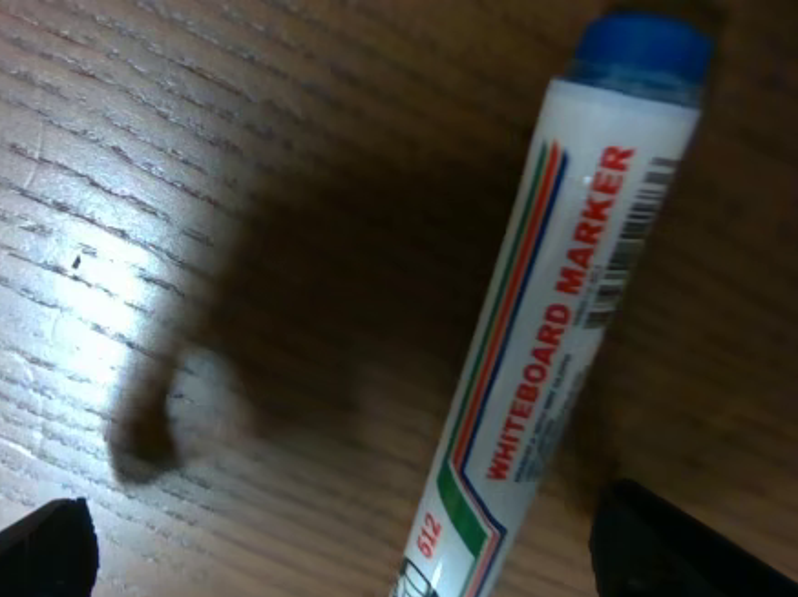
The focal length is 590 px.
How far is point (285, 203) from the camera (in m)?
0.084
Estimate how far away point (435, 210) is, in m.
0.082
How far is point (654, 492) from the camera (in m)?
0.098
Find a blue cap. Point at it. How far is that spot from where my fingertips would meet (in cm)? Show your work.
Where the fingertips would meet: pixel (324, 543), depth ~ 9.5 cm
Blue cap: pixel (645, 42), depth ~ 6.1 cm
Ahead = object depth - fingertip depth = 6.1 - 9.5 = -3.4 cm
Right of the fingertips ~ 3.3 cm
Down from the fingertips ~ -6.4 cm
Total distance = sqrt(ahead**2 + right**2 + down**2) = sqrt((-3.4)**2 + 3.3**2 + (-6.4)**2) = 8.0 cm
